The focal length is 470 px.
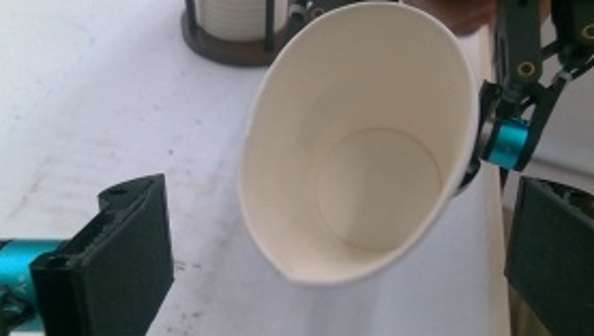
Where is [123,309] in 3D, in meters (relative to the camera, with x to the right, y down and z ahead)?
(-0.031, 0.025, 0.081)

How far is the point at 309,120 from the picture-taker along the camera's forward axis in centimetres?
14.6

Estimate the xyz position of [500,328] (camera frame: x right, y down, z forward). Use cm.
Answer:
(10.3, 8.1, 23.0)

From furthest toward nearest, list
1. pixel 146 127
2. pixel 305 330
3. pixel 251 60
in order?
pixel 251 60 > pixel 146 127 > pixel 305 330

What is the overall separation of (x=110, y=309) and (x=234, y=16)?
1.007 feet

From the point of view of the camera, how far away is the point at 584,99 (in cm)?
121.4

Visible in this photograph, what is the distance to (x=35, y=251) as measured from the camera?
8.0 centimetres

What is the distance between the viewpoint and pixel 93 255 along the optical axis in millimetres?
72

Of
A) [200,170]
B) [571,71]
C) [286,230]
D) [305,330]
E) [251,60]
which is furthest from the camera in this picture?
[251,60]

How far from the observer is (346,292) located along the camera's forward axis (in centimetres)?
23.7

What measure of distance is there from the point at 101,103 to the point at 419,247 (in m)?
0.23

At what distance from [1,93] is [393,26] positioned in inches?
11.81

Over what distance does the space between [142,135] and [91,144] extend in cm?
3.2

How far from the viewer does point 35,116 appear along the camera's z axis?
0.31m

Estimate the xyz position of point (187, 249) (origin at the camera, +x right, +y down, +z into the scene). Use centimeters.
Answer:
(-5.9, 4.4, 24.8)

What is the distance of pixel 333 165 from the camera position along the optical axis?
15.0cm

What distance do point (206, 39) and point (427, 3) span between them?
0.693 feet

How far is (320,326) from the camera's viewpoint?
22.3 cm

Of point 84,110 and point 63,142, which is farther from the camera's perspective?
point 84,110

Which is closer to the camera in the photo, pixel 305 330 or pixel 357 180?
pixel 357 180

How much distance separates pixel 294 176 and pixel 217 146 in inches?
6.49

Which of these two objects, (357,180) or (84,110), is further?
(84,110)

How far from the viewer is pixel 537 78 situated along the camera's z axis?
0.15m
